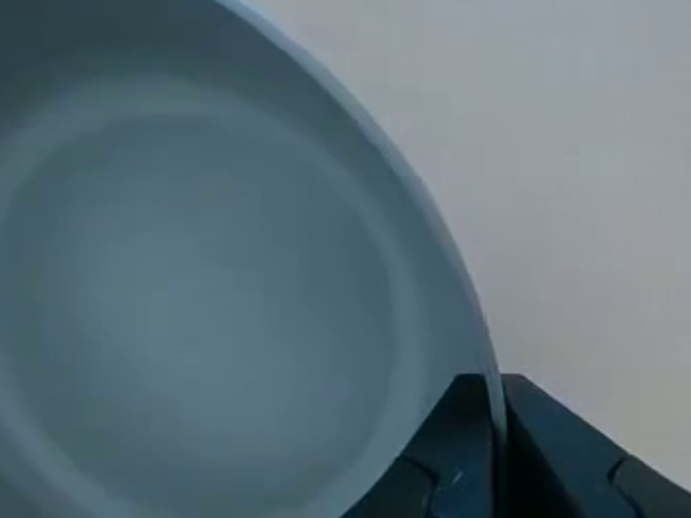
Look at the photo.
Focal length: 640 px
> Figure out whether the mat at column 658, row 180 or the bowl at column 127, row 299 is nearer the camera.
bowl
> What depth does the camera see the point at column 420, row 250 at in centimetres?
13
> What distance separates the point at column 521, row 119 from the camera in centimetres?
21
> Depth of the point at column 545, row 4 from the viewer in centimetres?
21
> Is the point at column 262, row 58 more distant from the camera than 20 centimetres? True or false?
false
